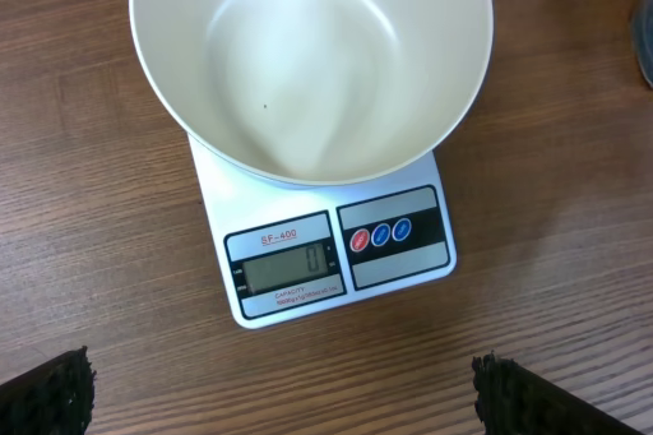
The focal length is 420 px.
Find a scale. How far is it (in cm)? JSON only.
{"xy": [325, 246], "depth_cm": 26.3}
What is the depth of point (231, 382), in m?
0.271
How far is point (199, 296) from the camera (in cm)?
27.3
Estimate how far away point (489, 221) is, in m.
0.296
